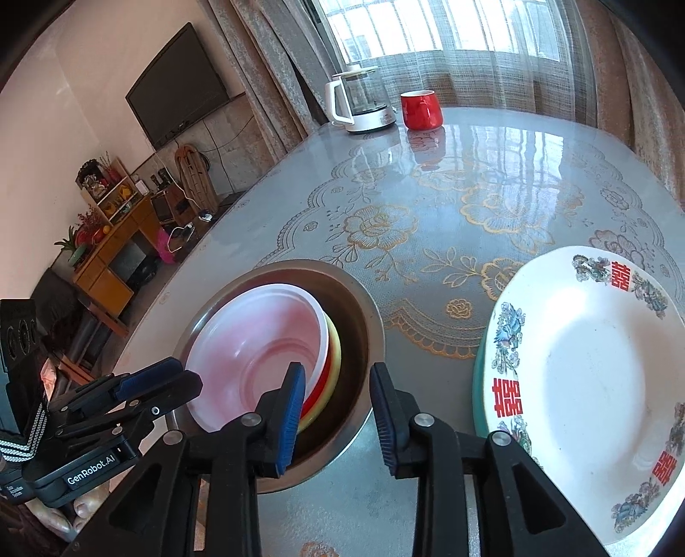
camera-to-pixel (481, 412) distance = 4.1 inches.
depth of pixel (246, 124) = 44.7 inches.
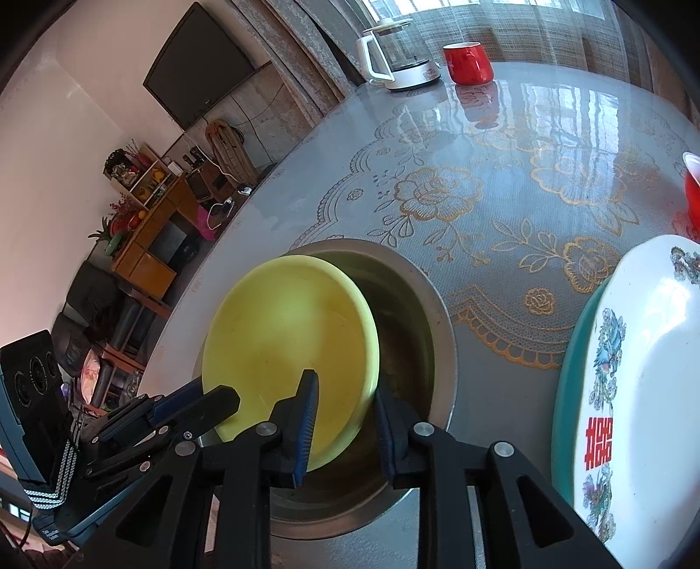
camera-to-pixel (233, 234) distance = 15.3 inches.
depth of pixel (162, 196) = 79.8 inches.
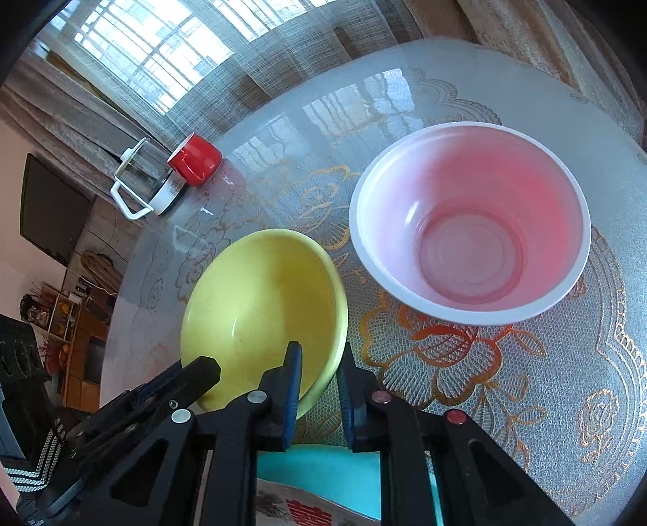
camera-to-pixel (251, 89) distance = 26.3 inches.
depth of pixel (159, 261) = 14.7 inches.
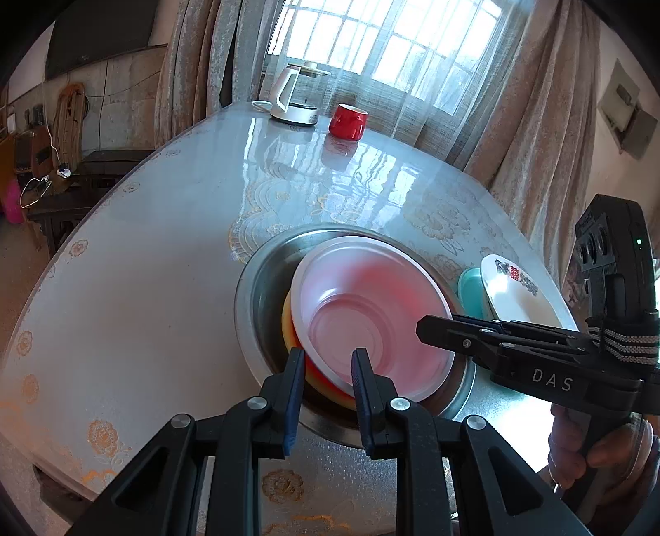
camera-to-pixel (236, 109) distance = 22.2 inches.
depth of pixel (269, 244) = 6.9 inches.
